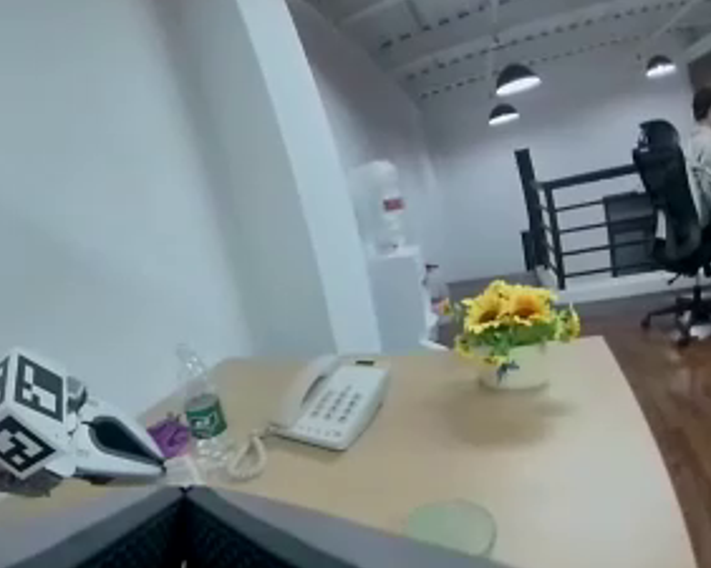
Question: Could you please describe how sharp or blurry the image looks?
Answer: Somewhat soft and blurry

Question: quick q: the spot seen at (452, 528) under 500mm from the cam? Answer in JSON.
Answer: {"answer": true}

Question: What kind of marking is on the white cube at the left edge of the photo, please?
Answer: It has black-and-white square fiducial marker patterns on its faces.

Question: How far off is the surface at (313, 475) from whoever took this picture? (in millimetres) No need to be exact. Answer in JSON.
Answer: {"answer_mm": 547}

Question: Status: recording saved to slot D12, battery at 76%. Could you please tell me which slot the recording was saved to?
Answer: Slot D12

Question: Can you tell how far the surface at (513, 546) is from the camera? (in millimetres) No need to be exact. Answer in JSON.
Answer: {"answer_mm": 379}

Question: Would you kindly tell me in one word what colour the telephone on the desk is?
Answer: White

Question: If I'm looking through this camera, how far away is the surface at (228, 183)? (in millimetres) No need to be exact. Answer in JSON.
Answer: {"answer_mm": 1326}

